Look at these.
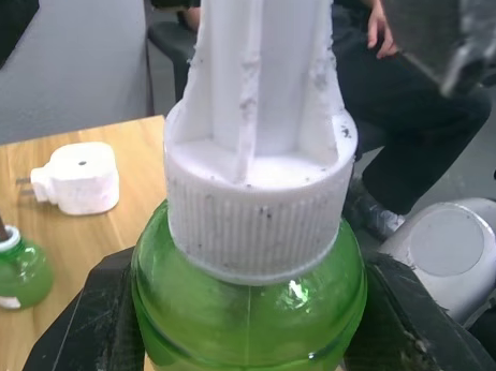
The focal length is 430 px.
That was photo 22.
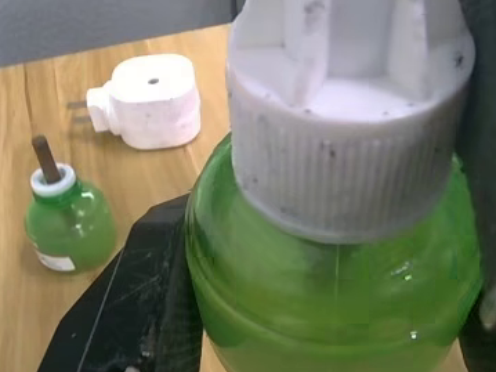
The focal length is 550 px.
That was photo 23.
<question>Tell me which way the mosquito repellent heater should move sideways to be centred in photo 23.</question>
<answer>Right</answer>
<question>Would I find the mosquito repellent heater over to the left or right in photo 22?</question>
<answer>Left</answer>
